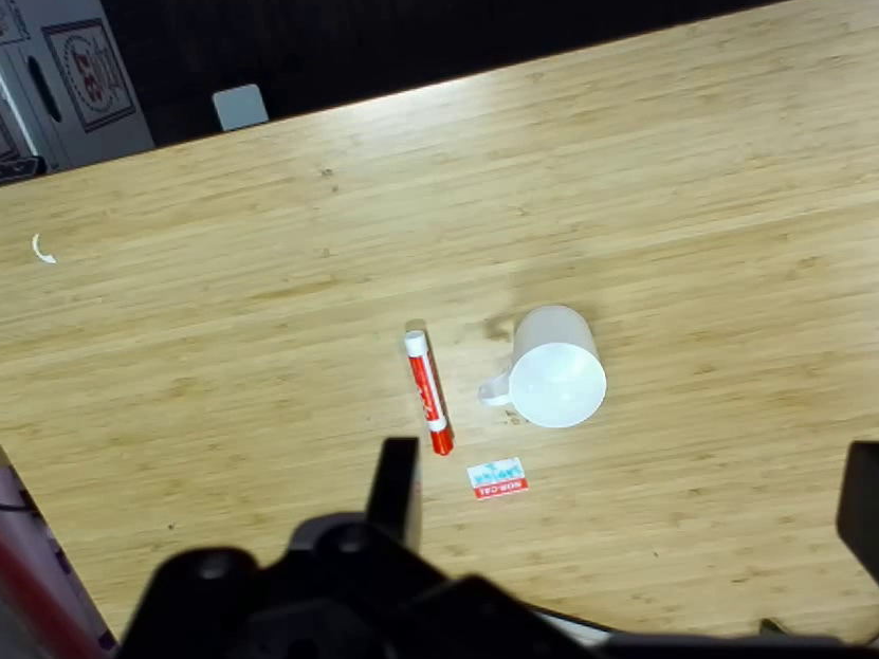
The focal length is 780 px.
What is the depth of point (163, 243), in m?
0.628
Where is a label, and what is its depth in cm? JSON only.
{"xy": [497, 477], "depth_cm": 73.0}
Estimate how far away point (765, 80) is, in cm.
54.6
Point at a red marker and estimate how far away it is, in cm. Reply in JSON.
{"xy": [418, 345], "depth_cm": 64.7}
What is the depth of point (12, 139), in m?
0.975
